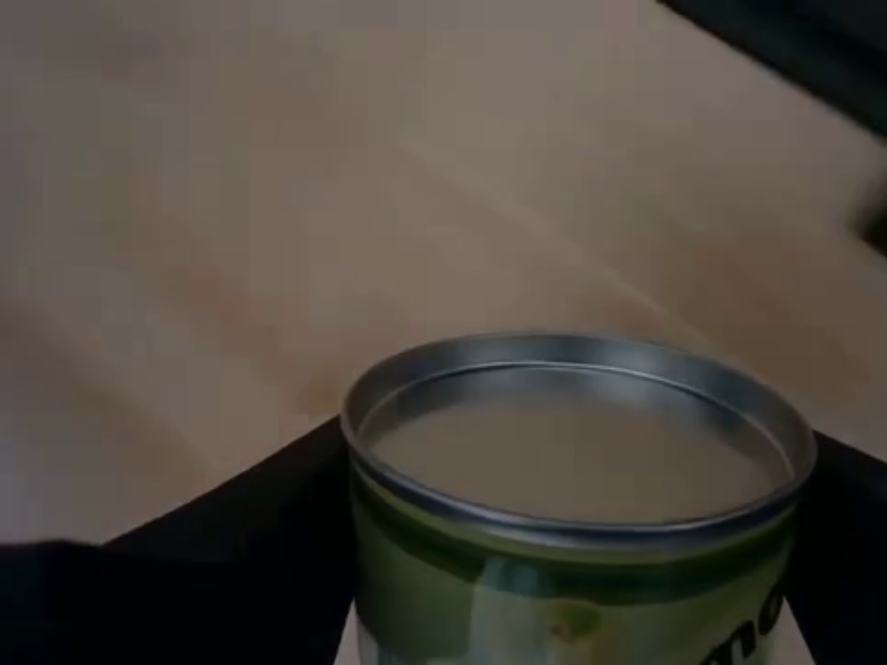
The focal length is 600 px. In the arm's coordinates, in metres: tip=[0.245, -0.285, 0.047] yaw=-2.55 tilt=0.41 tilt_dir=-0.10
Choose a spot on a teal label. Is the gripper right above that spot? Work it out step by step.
Teal label: pixel (479, 606)
Where the gripper would land: (575, 441)
Gap right in the image ≈ -0.001 m
Gap up in the image ≈ -0.009 m
Image right, in the arm's axes = (cos(yaw), sin(yaw)) = (cos(-2.55), sin(-2.55)) = (-0.830, -0.558)
Image up, in the arm's axes = (-sin(yaw), cos(yaw)) = (0.558, -0.830)
Move = gap right × image right + gap up × image up = -0.001 × (-0.830, -0.558) + (-0.009) × (0.558, -0.830) = (-0.004, 0.008) m
New position = tip + move = (0.245, -0.285) + (-0.004, 0.008) = (0.241, -0.277) m
Distance to move = √((-0.004)² + 0.008²) = 0.009 m
Lined up (within 0.02 m)? 0.009 < 0.02, so yes
